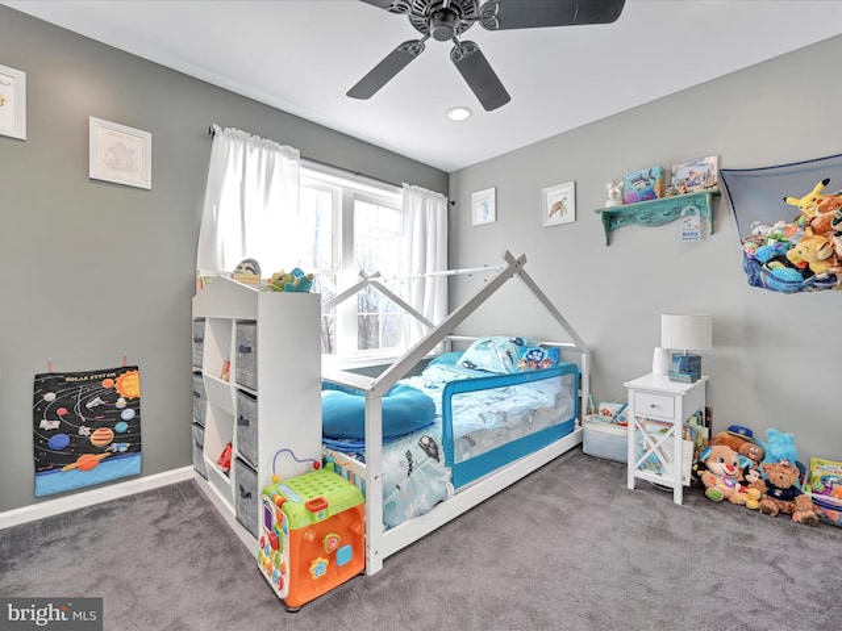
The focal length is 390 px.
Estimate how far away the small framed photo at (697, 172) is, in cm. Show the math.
Opposite edges: (671, 179), (718, 170)
Physical size ≈ 32.2 cm
Size in the image = sqrt((718 - 671)^2 + (179 - 170)^2) = 48 px
Depth = focal length * physical size / size in the image = 390 * 32.2 / 48 = 261.6 cm
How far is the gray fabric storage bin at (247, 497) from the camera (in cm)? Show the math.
Opposite edges: (237, 457), (257, 538)
Physical size ≈ 35.5 cm
Size in the image = sqrt((257 - 237)^2 + (538 - 457)^2) = 83 px
Depth = focal length * physical size / size in the image = 390 * 35.5 / 83 = 166.8 cm
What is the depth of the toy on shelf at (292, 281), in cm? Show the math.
Opposite edges: (267, 280), (313, 281)
Physical size ≈ 19.2 cm
Size in the image = sqrt((313 - 267)^2 + (281 - 280)^2) = 46 px
Depth = focal length * physical size / size in the image = 390 * 19.2 / 46 = 162.8 cm
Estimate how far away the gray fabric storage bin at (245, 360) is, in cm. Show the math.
Opposite edges: (247, 321), (246, 388)
Physical size ≈ 28.3 cm
Size in the image = sqrt((247 - 246)^2 + (388 - 321)^2) = 67 px
Depth = focal length * physical size / size in the image = 390 * 28.3 / 67 = 164.7 cm
